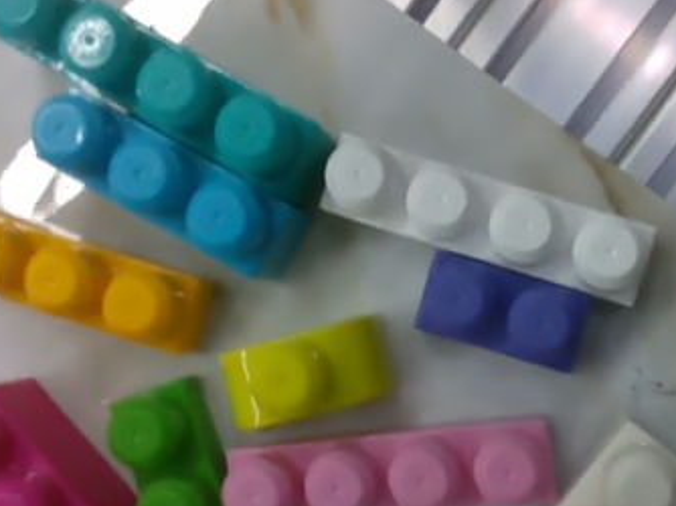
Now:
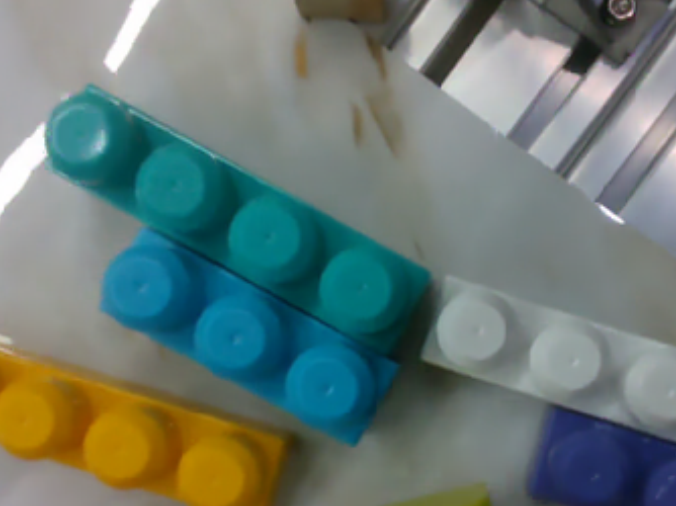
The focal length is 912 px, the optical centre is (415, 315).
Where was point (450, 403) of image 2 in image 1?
[353, 255]
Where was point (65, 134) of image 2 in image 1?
[2, 0]
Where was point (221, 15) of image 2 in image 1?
out of view
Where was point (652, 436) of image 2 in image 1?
[520, 273]
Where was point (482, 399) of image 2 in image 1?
[382, 251]
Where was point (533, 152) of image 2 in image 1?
[427, 26]
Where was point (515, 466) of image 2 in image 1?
[410, 309]
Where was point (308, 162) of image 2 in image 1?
[227, 39]
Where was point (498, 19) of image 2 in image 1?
out of view
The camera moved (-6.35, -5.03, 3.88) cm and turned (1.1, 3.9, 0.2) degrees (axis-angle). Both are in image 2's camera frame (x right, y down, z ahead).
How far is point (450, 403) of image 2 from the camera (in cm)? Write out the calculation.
In image 1: (353, 255)
Lens distortion: small
With the camera's turn undone = (353, 255) rotated by (-1.1, -3.9, -0.2) degrees = (290, 273)
Shift in x = 290 − 450 = -160 px
Pixels from centre = 290 − 415 = -125 px
Depth = (focal length × move right − pixels from centre × move ahead) / shift = (912 × (-6.35) − (-125) × 3.88) / (-160) = (-5791.2 − (-485)) / (-160) = -5306.2 / (-160) = 33.2 cm
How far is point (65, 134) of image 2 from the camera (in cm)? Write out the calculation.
In image 1: (2, 0)
Lens distortion: small
With the camera's turn undone = (2, 0) rotated by (-1.1, -3.9, -0.2) degrees = (-73, 11)
Shift in x = -73 − 65 = -138 px
Pixels from centre = -73 − 415 = -488 px
Depth = (focal length × move right − pixels from centre × move ahead) / shift = (912 × (-6.35) − (-488) × 3.88) / (-138) = (-5791.2 − (-1893.44)) / (-138) = -3897.76 / (-138) = 28.2 cm
